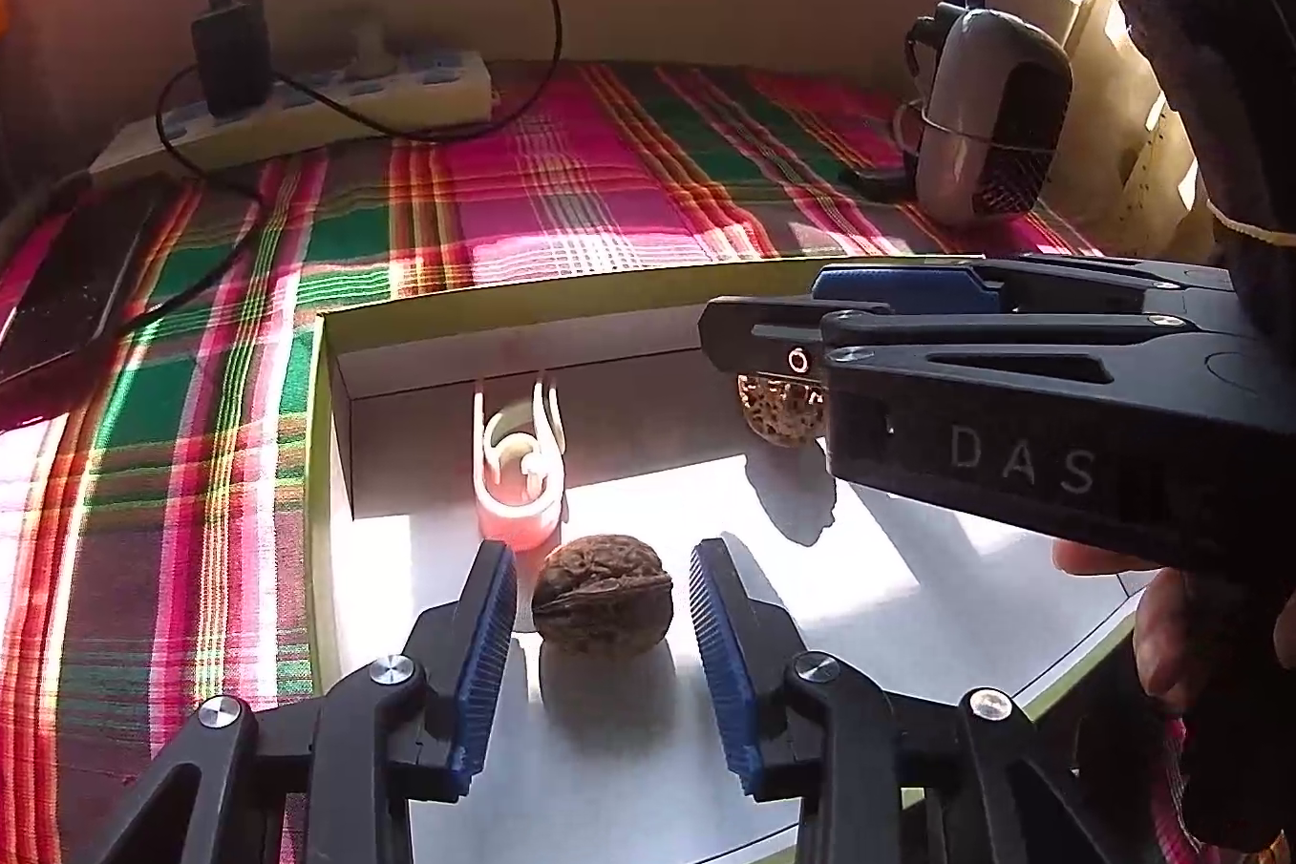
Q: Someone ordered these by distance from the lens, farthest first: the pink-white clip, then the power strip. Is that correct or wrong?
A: wrong
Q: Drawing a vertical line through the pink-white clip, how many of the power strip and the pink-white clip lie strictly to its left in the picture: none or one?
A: one
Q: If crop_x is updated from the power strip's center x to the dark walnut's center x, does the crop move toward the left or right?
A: right
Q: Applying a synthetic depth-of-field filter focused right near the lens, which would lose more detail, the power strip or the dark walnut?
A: the power strip
